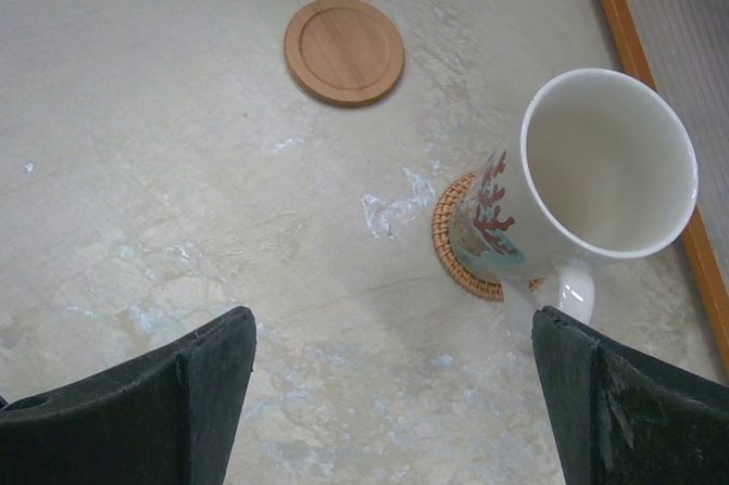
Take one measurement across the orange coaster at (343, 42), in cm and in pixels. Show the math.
Physical span ≈ 8.9 cm
Edges: (285, 53), (403, 53)
Span in the image = 403 - 285 = 118 px
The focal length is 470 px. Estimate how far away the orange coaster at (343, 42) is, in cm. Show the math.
Distance = focal length · physical span / span in the image = 470 · 8.9 / 118 = 35.4 cm
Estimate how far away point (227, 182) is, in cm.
32.2
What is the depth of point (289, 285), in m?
0.32
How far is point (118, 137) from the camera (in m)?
0.31
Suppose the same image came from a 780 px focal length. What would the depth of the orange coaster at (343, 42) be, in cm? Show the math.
Distance = focal length · physical span / span in the image = 780 · 8.9 / 118 = 58.8 cm
